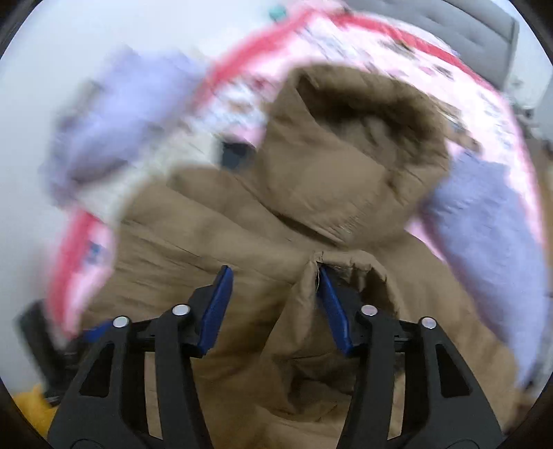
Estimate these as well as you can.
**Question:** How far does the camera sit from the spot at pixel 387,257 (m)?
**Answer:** The depth is 0.239 m.

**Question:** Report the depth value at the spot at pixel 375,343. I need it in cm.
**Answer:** The depth is 5.4 cm.

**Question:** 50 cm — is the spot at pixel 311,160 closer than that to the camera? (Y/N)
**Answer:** Y

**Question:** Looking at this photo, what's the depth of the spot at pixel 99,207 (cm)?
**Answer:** Depth: 33.4 cm.

